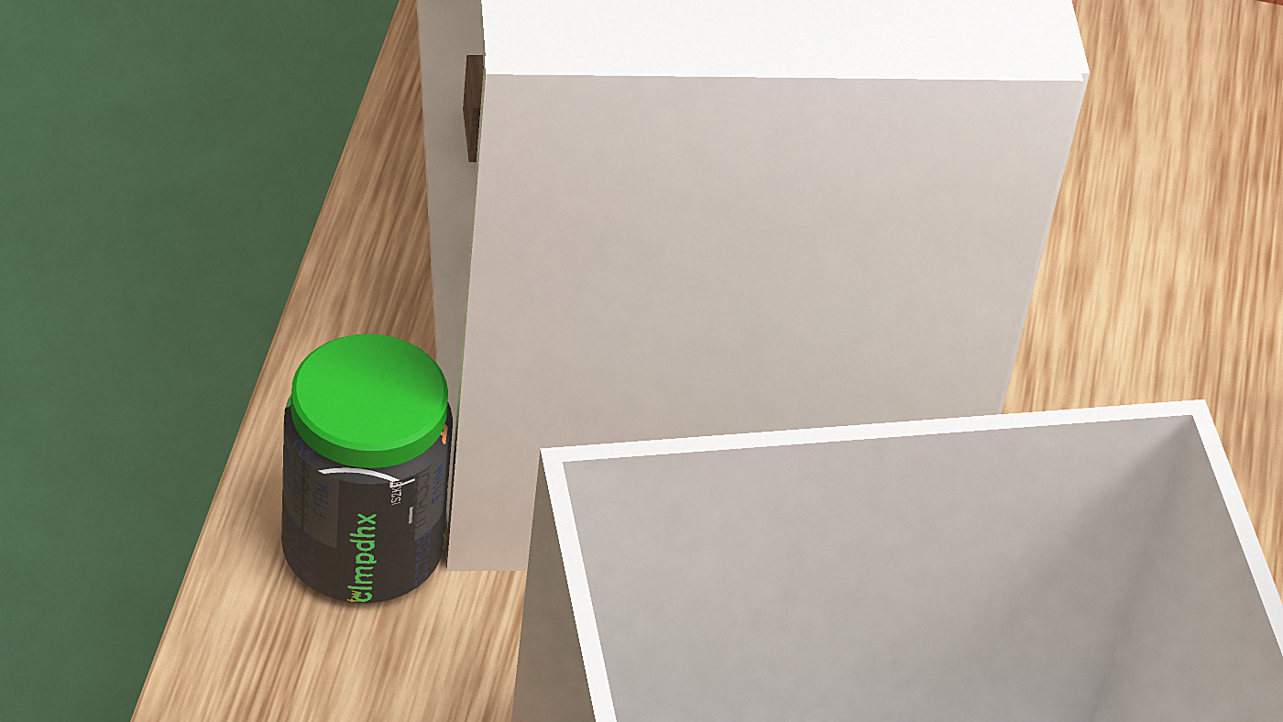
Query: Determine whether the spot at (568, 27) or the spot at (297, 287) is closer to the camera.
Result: the spot at (568, 27)
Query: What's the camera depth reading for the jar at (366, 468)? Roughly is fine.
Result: 5 feet
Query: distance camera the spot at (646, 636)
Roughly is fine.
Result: 4 feet
